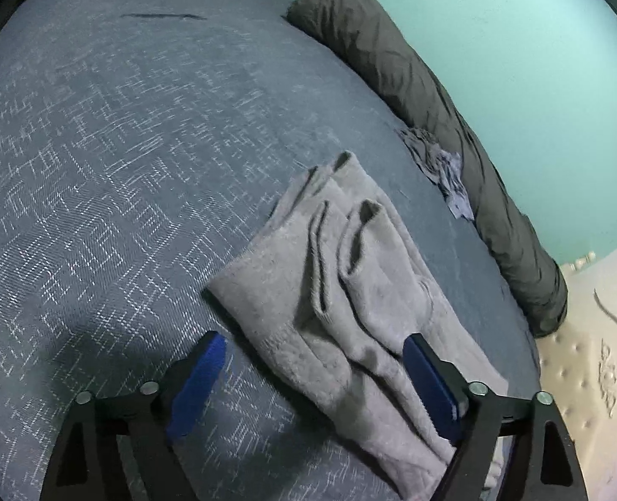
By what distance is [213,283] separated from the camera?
117 mm

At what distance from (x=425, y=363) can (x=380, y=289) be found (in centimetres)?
5.6

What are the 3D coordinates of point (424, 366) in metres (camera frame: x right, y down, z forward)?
(0.044, 0.044, 0.084)

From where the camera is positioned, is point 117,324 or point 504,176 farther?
point 504,176

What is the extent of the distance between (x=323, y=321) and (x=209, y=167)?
129 millimetres

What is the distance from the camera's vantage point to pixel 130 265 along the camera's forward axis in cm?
10.6

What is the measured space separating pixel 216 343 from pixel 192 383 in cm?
2.5

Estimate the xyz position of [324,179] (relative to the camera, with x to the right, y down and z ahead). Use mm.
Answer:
(11, -48, 171)

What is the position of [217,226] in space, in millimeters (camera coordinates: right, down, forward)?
(-55, -15, 150)

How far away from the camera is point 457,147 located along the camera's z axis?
2.197 feet

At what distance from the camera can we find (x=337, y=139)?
32.5 cm

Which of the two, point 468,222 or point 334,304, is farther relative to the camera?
point 468,222

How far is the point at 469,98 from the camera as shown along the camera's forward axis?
750 mm

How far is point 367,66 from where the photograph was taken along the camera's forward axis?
0.587m

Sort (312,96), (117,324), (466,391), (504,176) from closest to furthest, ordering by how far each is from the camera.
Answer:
(466,391) < (117,324) < (312,96) < (504,176)

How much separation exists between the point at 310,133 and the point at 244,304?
0.242m

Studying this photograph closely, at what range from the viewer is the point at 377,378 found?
0.127m

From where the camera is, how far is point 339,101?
41.9cm

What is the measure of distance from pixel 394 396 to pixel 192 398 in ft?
0.377

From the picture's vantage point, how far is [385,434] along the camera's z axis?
12.3 cm

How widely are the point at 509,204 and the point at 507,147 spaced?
0.258 meters

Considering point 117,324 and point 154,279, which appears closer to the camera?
point 117,324

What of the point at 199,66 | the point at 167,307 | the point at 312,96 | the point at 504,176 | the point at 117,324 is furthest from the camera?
the point at 504,176
